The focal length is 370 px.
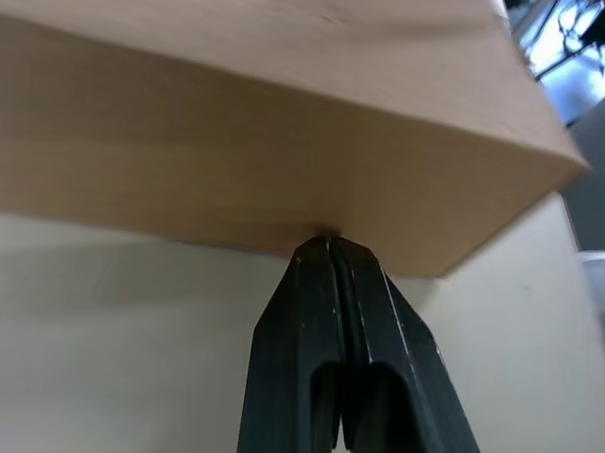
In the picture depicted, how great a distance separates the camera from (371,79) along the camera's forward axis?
64mm

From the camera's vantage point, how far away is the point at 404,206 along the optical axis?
82 millimetres

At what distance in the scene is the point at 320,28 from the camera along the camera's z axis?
0.07 metres

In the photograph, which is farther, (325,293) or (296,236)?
(296,236)

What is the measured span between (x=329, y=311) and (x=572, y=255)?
132 mm

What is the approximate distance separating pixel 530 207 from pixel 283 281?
56 millimetres

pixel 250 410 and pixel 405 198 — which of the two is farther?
pixel 405 198

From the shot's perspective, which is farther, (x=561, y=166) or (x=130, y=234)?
(x=130, y=234)

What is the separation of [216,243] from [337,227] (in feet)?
0.11

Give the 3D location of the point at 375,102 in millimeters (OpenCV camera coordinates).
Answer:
(12, -20, 60)

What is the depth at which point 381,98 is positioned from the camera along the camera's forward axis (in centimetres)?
6.2

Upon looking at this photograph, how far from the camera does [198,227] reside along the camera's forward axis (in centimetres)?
9.5

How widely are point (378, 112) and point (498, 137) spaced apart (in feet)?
0.07

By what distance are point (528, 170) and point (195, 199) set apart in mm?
69

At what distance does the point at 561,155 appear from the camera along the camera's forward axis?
0.225ft

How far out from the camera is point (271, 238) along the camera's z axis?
0.316 ft

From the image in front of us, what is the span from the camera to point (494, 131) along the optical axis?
0.07 m

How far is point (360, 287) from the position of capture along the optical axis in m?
0.07

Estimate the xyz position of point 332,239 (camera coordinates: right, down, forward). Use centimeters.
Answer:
(0.6, 0.2, 7.7)

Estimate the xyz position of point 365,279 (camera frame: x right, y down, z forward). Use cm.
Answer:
(1.2, 1.0, 6.9)

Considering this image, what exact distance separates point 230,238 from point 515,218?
0.227 ft
